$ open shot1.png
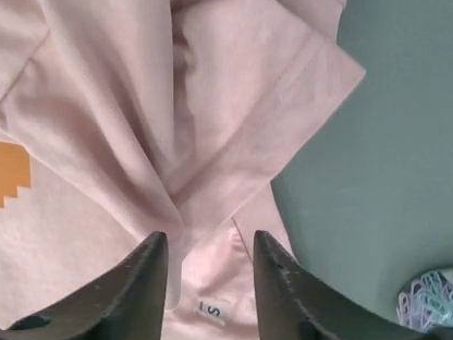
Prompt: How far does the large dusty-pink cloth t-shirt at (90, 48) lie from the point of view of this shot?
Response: 6.1 inches, roughly.

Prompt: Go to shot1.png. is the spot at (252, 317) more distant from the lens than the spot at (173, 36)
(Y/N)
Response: Y

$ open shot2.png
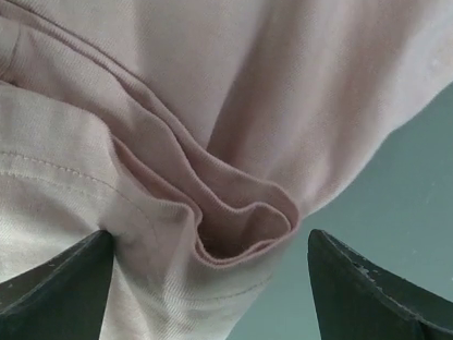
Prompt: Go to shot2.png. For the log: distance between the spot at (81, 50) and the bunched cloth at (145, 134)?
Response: roughly 1.2 inches

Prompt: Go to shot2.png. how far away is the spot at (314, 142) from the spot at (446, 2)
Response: That's roughly 2.3 inches.

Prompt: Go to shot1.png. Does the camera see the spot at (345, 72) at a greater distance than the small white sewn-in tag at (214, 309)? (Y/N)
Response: N

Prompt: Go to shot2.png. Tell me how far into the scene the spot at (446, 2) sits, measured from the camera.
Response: 5.1 inches from the camera.

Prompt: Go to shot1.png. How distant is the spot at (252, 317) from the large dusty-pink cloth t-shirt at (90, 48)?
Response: I get 6.5 inches.

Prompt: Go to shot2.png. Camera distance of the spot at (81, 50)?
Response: That's 4.8 inches.

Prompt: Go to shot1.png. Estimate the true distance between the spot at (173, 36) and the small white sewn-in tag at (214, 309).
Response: ~5.9 inches

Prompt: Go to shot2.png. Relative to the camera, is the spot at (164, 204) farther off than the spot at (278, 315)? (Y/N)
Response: N

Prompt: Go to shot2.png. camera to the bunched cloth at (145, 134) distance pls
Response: About 5.2 inches.

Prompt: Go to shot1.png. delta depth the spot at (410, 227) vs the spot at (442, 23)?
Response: Around 1.7 inches, I think.

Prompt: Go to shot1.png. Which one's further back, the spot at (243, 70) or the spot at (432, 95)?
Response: I'd go with the spot at (432, 95).

